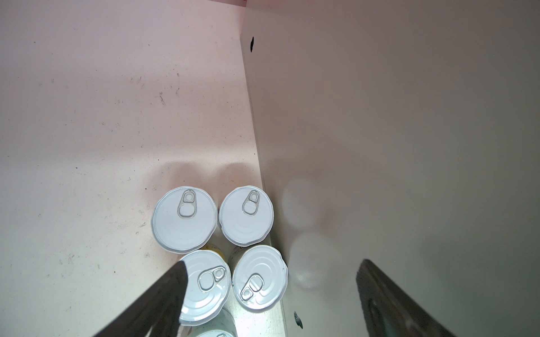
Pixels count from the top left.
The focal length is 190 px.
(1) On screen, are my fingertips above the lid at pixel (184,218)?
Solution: no
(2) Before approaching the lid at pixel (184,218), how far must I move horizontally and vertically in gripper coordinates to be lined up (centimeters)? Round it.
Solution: 10 cm to the left; 7 cm down
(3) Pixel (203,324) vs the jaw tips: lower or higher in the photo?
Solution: lower
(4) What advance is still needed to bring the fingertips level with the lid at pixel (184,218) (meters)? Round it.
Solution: 0.12 m
